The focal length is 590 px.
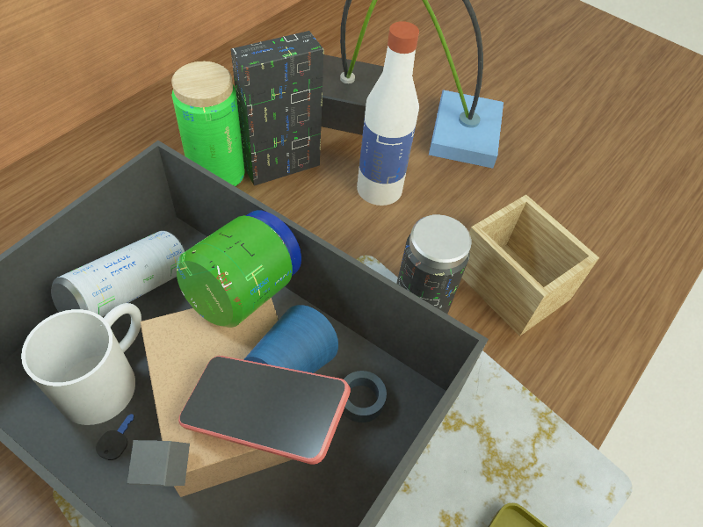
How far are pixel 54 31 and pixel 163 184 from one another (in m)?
0.237

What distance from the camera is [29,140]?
764 millimetres

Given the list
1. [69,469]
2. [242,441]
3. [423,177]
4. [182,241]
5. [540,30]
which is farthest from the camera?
[540,30]

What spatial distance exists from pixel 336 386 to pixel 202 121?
0.353 meters

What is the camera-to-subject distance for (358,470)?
56.1 cm

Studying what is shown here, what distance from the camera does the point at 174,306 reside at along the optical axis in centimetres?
65.1

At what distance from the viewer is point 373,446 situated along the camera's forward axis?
1.888 ft

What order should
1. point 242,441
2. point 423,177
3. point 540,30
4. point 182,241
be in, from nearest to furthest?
point 242,441 → point 182,241 → point 423,177 → point 540,30

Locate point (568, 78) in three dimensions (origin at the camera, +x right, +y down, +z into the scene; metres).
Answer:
(0.349, -0.297, 0.950)

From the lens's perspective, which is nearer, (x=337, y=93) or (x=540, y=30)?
(x=337, y=93)

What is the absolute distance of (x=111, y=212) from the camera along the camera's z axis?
0.622 meters

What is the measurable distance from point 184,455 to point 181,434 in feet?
0.095

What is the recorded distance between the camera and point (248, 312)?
20.99 inches

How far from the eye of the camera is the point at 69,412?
0.544 meters

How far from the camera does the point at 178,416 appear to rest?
1.699 feet

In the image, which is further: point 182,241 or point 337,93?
point 337,93

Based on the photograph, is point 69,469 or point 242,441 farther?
point 69,469

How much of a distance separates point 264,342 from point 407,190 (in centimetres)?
34.1

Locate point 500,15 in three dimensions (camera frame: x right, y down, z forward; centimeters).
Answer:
(26.3, -43.8, 104.5)

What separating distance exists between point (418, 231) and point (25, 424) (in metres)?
0.419

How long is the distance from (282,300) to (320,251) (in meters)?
0.113

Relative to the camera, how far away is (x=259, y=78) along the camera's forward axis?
0.642 metres

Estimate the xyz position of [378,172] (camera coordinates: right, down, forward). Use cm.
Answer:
(3.2, -11.0, 71.7)
